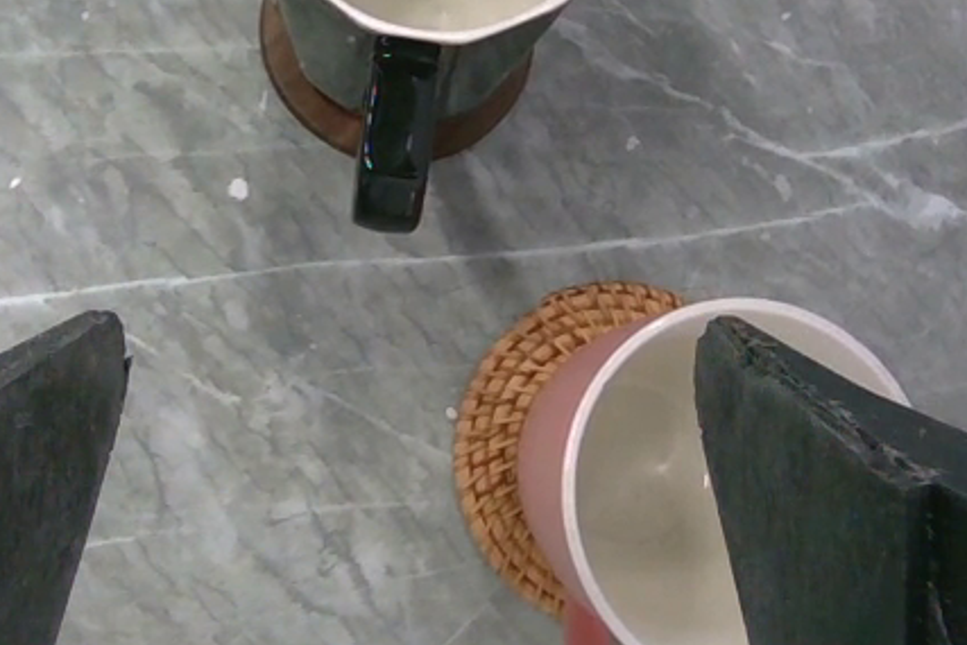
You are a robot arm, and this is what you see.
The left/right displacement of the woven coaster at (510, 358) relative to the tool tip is 0.026 meters to the right.
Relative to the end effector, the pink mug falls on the right.
